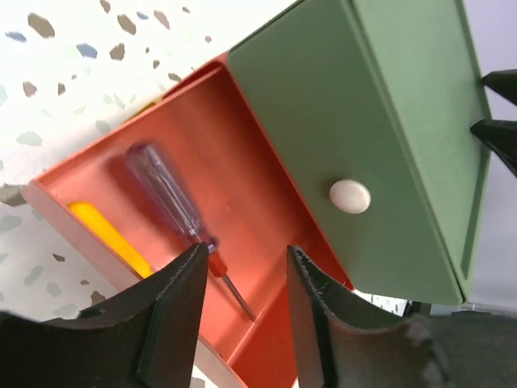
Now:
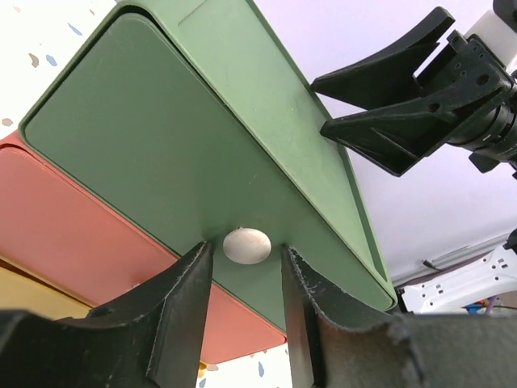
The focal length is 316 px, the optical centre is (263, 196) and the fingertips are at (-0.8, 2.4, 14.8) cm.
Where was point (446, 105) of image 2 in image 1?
out of view
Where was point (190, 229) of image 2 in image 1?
[310, 165]
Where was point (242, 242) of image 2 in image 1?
[347, 191]
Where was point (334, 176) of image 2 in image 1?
[460, 170]
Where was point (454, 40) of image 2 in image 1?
out of view
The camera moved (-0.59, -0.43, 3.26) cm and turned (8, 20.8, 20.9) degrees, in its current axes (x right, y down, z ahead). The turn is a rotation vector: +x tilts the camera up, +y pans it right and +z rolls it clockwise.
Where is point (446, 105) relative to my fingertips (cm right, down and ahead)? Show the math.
Match in image 1: out of view, so can't triangulate
Depth by eye ~ 22.1 cm
Right of the camera = (x - centre x) * depth / focal length = (446 - 263) * 22.1 / 316 = 12.8 cm
Down from the camera = (y - centre y) * depth / focal length = (105 - 196) * 22.1 / 316 = -6.4 cm
From the fingertips = (right, down, depth) - fingertips = (12.8, -6.4, 22.1) - (-0.8, 2.4, 14.8) = (13.6, -8.8, 7.3) cm
Between the fingers? no
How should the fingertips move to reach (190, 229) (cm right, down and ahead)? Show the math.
Match in image 1: (310, 165)
Lens distortion: small
Without the rotation = (310, 165) rotated by (-8, -20.8, -20.9) degrees = (190, 215)
Disparity in y = 215 - 229 = -14 px
Pixels from centre = 215 - 196 = 19 px
Depth = (focal length * move down - pixels from centre * move ahead) / disparity = (316 * (-0.43) - 19 * 3.26) / (-14) = (-135.88 - 61.94) / (-14) = -197.82 / (-14) = 14.1 cm
Right of the camera = (x - centre x) * depth / focal length = (190 - 263) * 14.1 / 316 = -3.3 cm
Down from the camera = (y - centre y) * depth / focal length = (229 - 196) * 14.1 / 316 = 1.5 cm
From the fingertips = (right, down, depth) - fingertips = (-3.3, 1.5, 14.1) - (-0.8, 2.4, 14.8) = (-2.5, -0.9, -0.7) cm
Between the fingers? maybe
